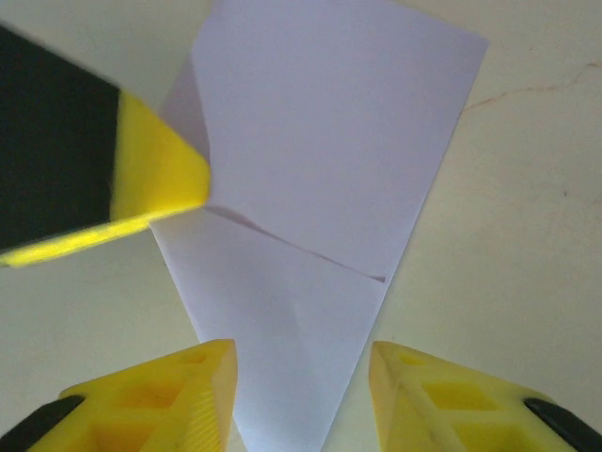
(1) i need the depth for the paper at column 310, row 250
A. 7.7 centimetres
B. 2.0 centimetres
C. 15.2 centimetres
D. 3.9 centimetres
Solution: C.
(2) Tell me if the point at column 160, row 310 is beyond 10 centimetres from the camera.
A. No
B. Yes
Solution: B.
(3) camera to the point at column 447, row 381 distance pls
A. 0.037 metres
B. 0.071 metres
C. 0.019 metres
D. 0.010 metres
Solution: B.
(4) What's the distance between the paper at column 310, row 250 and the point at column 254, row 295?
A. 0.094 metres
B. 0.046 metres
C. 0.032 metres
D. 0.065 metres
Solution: C.
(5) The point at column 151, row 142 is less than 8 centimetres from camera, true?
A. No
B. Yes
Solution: A.
